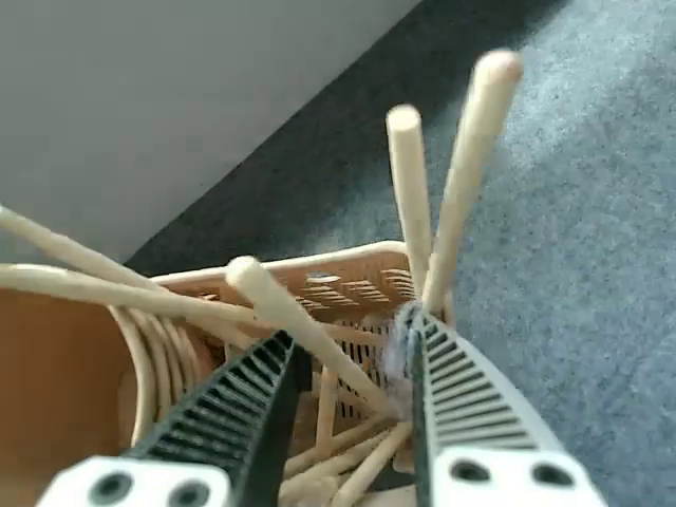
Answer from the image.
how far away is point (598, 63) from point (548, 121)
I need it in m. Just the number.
0.064
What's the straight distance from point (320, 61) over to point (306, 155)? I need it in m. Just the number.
0.080
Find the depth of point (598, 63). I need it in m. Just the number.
0.353
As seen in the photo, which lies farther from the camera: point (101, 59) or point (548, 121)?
point (548, 121)
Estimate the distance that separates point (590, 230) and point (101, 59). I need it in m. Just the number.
0.311
